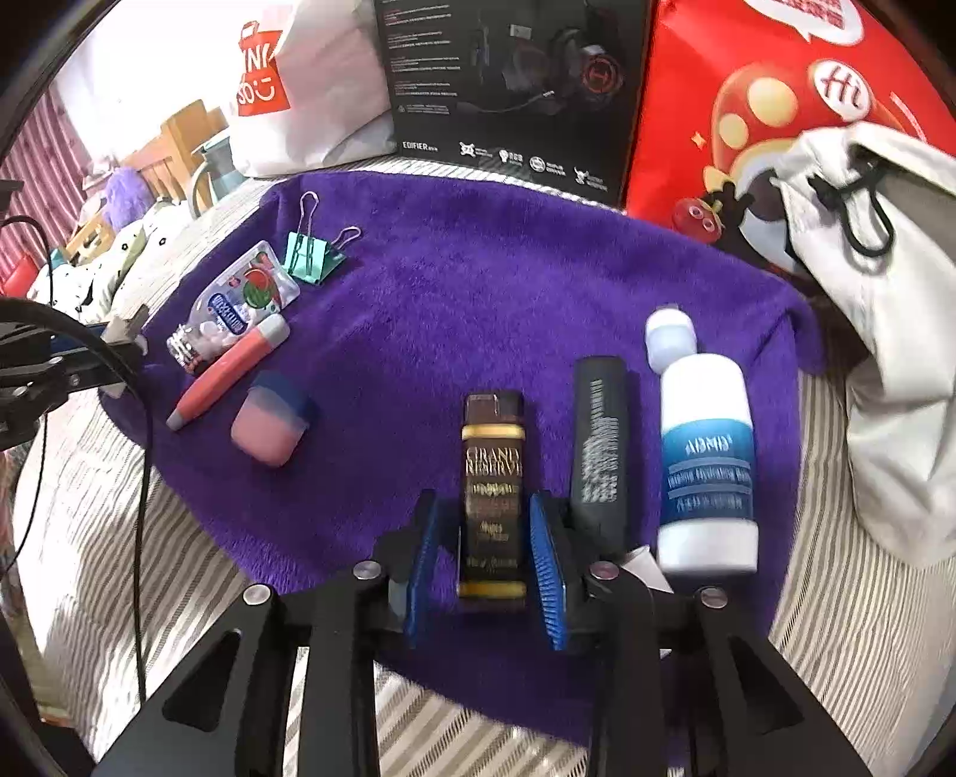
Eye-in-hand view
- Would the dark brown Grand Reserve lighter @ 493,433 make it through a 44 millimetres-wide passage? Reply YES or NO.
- YES.
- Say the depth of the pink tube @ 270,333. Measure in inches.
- 6.5 inches.
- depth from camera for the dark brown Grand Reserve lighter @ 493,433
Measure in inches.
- 5.2 inches.
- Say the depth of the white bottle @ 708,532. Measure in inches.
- 3.4 inches.
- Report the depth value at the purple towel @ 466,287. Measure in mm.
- 182 millimetres.
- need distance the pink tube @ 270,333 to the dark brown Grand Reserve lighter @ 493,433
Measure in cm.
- 12.8 centimetres.
